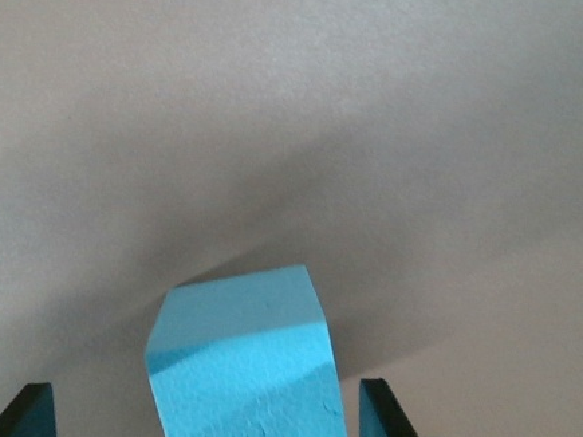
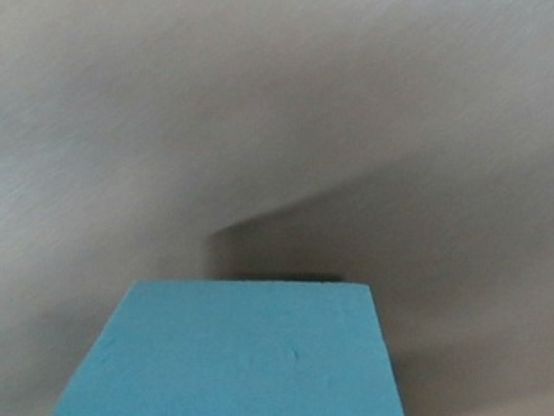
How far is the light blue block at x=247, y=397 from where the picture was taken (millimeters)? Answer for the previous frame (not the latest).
168mm
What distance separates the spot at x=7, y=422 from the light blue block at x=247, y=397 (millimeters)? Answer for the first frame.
72mm
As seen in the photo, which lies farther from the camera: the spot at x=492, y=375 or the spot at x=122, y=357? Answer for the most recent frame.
the spot at x=492, y=375
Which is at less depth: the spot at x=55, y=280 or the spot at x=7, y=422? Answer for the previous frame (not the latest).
the spot at x=7, y=422
